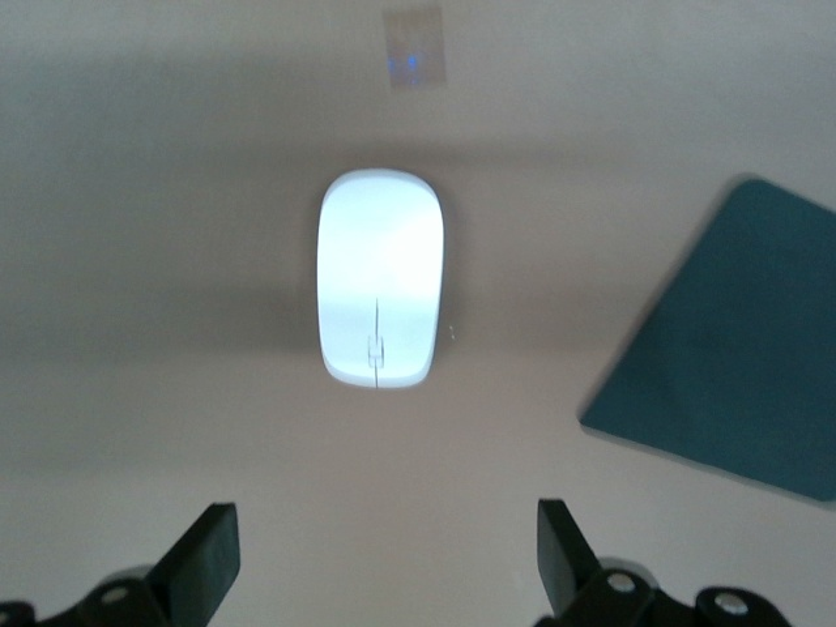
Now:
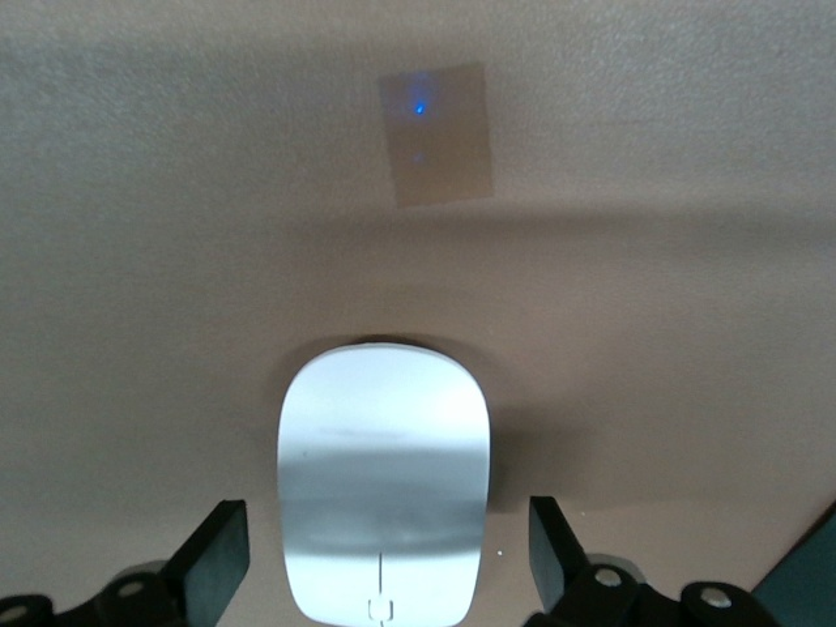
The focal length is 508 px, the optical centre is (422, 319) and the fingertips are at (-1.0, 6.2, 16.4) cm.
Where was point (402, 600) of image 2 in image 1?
[390, 339]
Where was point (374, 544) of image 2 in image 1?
[374, 293]
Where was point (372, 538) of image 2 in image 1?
[373, 290]
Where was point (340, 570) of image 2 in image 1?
[351, 308]
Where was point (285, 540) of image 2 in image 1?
[319, 305]
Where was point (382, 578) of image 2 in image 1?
[377, 317]
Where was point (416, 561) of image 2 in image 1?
[398, 305]
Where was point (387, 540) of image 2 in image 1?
[382, 292]
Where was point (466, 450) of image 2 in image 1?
[430, 239]
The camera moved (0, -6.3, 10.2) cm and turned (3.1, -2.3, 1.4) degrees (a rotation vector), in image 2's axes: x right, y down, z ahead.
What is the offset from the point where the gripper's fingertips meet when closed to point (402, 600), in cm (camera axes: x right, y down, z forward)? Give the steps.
In image 1: (390, 339)
Lens distortion: small
Without the rotation = (390, 339) rotated by (-3.1, 2.3, -1.4) degrees = (411, 367)
Parallax in y = 367 − 600 = -233 px
Pixels from centre = 367 − 319 = 48 px
Depth = (focal length × move down − pixels from centre × move ahead) ÷ parallax = (508 × (-6.3) − 48 × 10.2) ÷ (-233) = (-3200.4 − 489.6) ÷ (-233) = -3690 ÷ (-233) = 15.8 cm
Right of the camera = (x − centre x) × depth ÷ focal length = (402 − 422) × 15.8 ÷ 508 = -0.6 cm
Down from the camera = (y − centre y) × depth ÷ focal length = (600 − 319) × 15.8 ÷ 508 = 8.7 cm
From the fingertips = (right, down, depth) − fingertips = (-0.6, 8.7, 15.8) − (-1.0, 6.2, 16.4) = (0.4, 2.5, -0.6) cm
Between the fingers? no
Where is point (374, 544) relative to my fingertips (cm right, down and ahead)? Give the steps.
In image 1: (374, 293)
Lens distortion: small
Without the rotation = (374, 293) rotated by (-3.1, 2.3, -1.4) degrees = (394, 321)
Parallax in y = 321 − 544 = -223 px
Pixels from centre = 321 − 319 = 2 px
Depth = (focal length × move down − pixels from centre × move ahead) ÷ parallax = (508 × (-6.3) − 2 × 10.2) ÷ (-223) = (-3200.4 − 20.4) ÷ (-223) = -3220.8 ÷ (-223) = 14.4 cm
Right of the camera = (x − centre x) × depth ÷ focal length = (374 − 422) × 14.4 ÷ 508 = -1.4 cm
Down from the camera = (y − centre y) × depth ÷ focal length = (544 − 319) × 14.4 ÷ 508 = 6.4 cm
From the fingertips = (right, down, depth) − fingertips = (-1.4, 6.4, 14.4) − (-1.0, 6.2, 16.4) = (-0.4, 0.2, -2.0) cm
Between the fingers? yes
